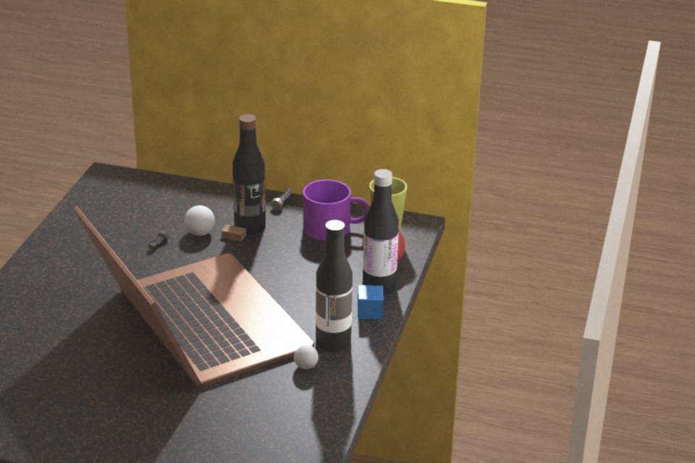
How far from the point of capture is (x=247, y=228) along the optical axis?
2624 millimetres

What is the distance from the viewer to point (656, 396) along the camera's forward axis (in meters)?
3.59

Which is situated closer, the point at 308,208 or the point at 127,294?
the point at 127,294

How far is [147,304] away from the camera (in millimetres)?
2151

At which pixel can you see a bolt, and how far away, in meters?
[161, 238], 2.589 meters

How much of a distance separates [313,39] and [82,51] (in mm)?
2620

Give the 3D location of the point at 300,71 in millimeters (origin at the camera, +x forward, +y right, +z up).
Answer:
(2881, -98, 330)

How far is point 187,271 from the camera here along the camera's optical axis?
250.0cm

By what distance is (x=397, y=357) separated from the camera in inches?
125.98

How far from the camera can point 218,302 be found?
2421 millimetres

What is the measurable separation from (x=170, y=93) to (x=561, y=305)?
144.3cm

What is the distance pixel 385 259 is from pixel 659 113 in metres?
2.74

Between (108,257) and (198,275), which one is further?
(198,275)

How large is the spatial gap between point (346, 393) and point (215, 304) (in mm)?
317

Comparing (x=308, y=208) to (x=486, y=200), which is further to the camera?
(x=486, y=200)

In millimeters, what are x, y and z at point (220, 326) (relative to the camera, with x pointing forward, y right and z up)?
(2361, -214, -161)

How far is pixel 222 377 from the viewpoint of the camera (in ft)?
7.40

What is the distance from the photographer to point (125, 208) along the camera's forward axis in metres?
2.70
